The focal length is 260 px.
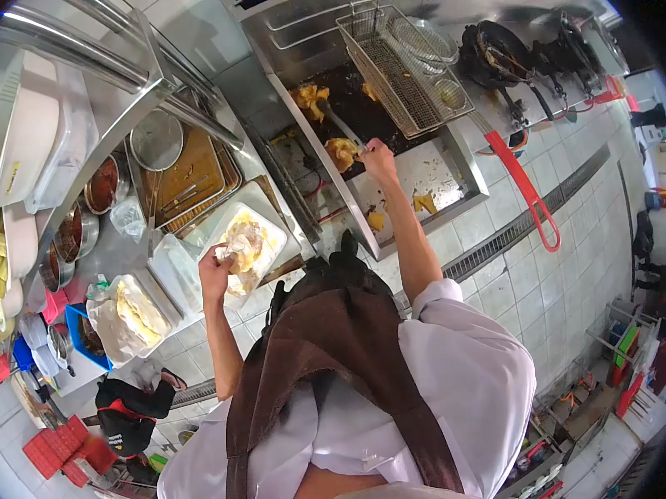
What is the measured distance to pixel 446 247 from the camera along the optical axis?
5.301 ft

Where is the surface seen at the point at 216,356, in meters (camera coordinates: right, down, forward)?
(-0.228, 0.212, 0.437)

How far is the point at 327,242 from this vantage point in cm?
157.2

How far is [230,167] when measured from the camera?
0.632m

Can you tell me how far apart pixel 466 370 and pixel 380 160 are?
17.30 inches

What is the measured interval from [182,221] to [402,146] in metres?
0.698

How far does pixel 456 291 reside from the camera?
406 millimetres

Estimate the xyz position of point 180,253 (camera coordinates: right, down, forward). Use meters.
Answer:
(-0.443, 0.010, 0.653)

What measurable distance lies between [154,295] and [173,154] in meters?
0.445

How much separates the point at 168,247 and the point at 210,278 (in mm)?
304

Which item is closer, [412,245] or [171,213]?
[412,245]

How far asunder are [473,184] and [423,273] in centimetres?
40.7

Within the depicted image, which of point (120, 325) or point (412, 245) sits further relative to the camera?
point (120, 325)

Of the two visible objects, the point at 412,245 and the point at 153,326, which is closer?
the point at 412,245

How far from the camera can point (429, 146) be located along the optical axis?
2.347 feet

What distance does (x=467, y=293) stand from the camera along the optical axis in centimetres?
162.2

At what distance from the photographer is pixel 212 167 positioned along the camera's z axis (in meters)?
0.608

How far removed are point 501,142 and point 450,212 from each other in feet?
1.239

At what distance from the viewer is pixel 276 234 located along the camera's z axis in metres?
0.656

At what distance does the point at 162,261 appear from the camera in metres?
0.664

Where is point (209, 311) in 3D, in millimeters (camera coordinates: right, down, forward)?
(-244, 123, 456)
